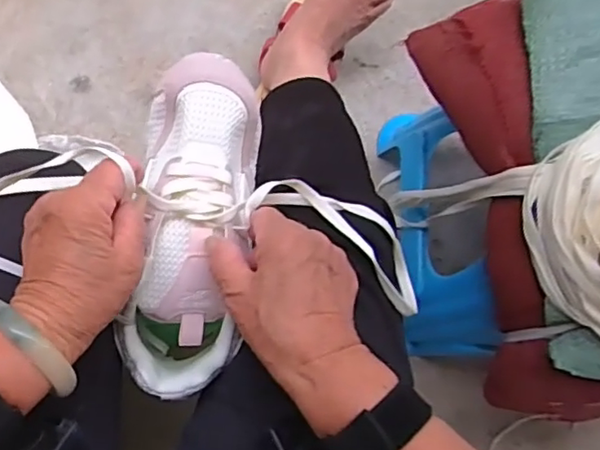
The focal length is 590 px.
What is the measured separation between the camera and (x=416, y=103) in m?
0.852

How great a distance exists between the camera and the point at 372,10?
28.77 inches

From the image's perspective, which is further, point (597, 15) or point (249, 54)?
point (249, 54)

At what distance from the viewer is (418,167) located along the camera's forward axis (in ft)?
2.315

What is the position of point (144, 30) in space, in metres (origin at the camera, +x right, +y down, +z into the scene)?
(-0.210, -0.261, 0.771)

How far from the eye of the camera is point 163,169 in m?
0.383

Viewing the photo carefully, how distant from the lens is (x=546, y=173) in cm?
49.1

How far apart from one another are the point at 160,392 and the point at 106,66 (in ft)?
1.691

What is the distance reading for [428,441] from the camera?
294 millimetres

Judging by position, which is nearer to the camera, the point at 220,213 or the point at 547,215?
the point at 220,213

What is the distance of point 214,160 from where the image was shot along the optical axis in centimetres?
38.9

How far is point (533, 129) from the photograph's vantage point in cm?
50.9

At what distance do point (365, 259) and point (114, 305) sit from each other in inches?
7.06

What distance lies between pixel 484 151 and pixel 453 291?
162 mm

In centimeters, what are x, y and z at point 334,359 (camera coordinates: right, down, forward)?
(1.6, 7.0, 31.3)

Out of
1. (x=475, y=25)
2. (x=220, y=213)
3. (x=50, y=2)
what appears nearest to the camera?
(x=220, y=213)

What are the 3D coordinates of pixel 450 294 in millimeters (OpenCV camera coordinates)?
(149, 72, 643)

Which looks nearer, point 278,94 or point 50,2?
point 278,94

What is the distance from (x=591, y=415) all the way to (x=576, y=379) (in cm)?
3.9

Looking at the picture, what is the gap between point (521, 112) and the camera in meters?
0.513

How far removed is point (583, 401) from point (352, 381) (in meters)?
0.304

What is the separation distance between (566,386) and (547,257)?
0.379 feet

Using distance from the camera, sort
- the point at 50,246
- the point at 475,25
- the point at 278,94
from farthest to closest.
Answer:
the point at 278,94, the point at 475,25, the point at 50,246
